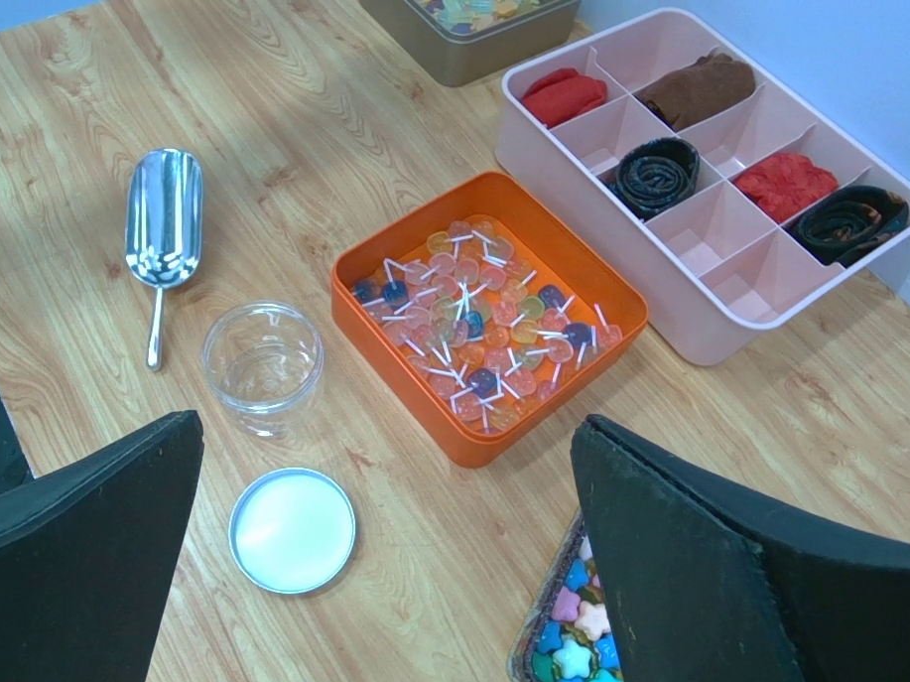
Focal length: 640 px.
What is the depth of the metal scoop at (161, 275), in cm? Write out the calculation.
Physical span ≈ 17.5 cm
Edge pixels: (159, 367), (166, 149)
Span in the image = √((166 − 159)² + (367 − 149)²) = 218 px
Depth = focal length × physical span ÷ span in the image = 640 × 17.5 ÷ 218 = 51.4 cm
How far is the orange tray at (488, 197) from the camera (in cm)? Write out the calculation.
Physical span ≈ 19.8 cm
Edge pixels: (409, 215), (565, 400)
Span in the image = √((565 − 409)² + (400 − 215)²) = 242 px
Depth = focal length × physical span ÷ span in the image = 640 × 19.8 ÷ 242 = 52.4 cm
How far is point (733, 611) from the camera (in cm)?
8.0
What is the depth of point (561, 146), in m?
0.522
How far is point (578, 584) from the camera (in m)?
0.421
